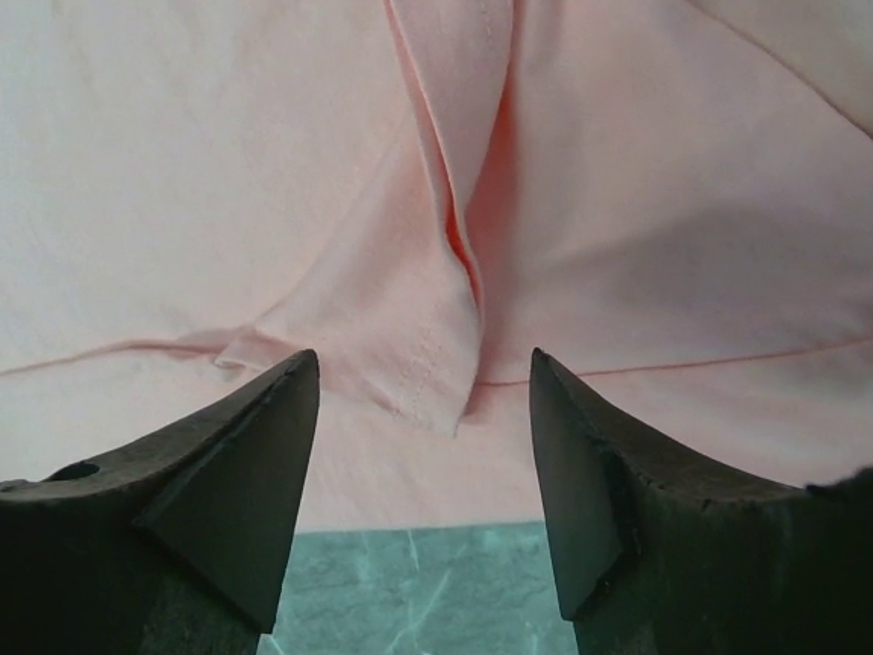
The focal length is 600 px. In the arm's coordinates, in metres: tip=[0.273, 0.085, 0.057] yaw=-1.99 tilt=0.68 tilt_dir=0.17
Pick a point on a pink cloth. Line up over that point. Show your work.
Pink cloth: at (314, 141)
Where the gripper would land: (487, 309)
Offset right in the image ≈ -0.060 m
Offset up in the image ≈ 0.050 m
Image right, in the arm's axes = (cos(yaw), sin(yaw)) = (cos(-1.99), sin(-1.99)) = (-0.407, -0.913)
Image up, in the arm's axes = (-sin(yaw), cos(yaw)) = (0.913, -0.407)
Move = offset right * image right + offset up * image up = -0.060 * (-0.407, -0.913) + 0.050 * (0.913, -0.407) = (0.070, 0.034) m
Target = tip + move = (0.273, 0.085) + (0.070, 0.034) = (0.343, 0.119) m
Length of the move = sqrt(0.070^2 + 0.034^2) = 0.078 m
Lined up before moving (within 0.02 m)? 0.078 >= 0.02, so no
